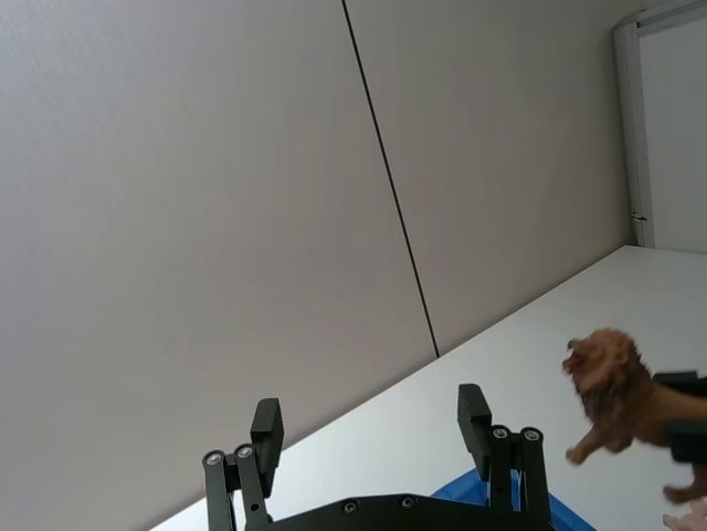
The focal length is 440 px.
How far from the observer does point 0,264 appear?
36.1 cm

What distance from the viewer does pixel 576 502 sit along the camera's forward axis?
0.350 meters

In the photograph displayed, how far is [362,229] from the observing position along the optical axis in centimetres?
52.0

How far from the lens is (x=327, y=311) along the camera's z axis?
0.512 meters

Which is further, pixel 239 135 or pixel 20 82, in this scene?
pixel 239 135

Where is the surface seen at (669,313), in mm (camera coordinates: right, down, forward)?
(401, 69, 549)

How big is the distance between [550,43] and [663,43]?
14.8 centimetres

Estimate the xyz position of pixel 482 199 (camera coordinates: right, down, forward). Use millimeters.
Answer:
(174, -81, 595)

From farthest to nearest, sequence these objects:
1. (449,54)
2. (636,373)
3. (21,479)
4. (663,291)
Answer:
(663,291) > (449,54) > (21,479) > (636,373)

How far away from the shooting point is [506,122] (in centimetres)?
59.1

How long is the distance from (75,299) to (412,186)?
0.381m

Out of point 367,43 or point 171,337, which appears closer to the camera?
point 171,337

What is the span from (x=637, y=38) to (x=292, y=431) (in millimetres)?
704

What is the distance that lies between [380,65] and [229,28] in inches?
6.77

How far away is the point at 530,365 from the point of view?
534 millimetres

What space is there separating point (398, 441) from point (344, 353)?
0.118 metres

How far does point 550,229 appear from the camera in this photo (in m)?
0.662

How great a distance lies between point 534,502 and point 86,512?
1.476 feet

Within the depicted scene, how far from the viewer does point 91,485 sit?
410mm

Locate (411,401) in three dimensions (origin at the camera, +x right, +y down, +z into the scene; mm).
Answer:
(69, 173, 530)

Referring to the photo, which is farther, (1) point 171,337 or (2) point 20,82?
(1) point 171,337

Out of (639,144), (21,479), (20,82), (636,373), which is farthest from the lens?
(639,144)

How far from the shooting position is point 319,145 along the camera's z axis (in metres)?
0.484
